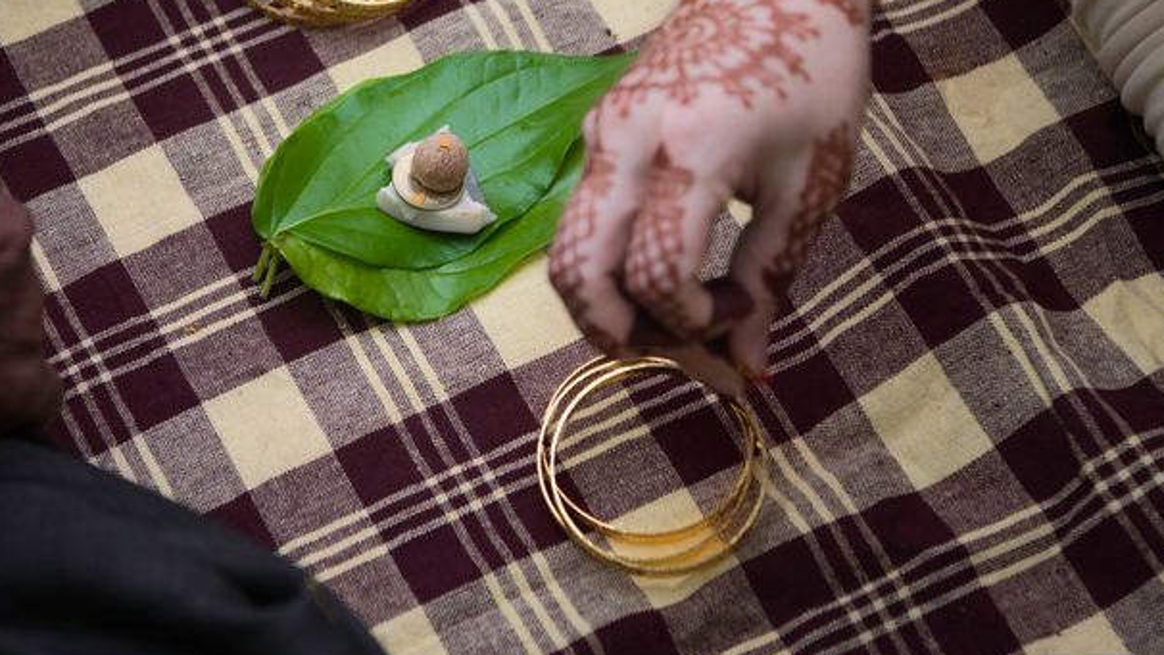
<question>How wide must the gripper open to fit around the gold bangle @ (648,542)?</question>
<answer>It measures about 2.5 inches.</answer>
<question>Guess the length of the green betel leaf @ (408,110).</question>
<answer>It comes to about 4.7 inches.</answer>
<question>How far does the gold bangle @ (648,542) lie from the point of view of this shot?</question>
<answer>The depth is 30.7 inches.</answer>
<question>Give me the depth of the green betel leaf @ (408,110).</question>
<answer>33.1 inches or so.</answer>
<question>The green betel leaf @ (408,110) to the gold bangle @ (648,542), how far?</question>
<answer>Somewhere around 5.9 inches.</answer>
